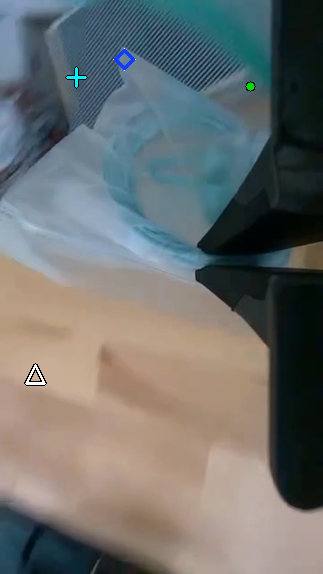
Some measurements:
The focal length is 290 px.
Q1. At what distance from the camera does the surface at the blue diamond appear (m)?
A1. 0.147 meters

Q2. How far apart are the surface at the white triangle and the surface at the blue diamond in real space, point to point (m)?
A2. 0.193 meters

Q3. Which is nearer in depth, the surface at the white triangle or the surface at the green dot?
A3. the surface at the green dot

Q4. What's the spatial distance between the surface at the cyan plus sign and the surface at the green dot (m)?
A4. 0.092 meters

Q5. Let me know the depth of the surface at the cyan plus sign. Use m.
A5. 0.155 meters

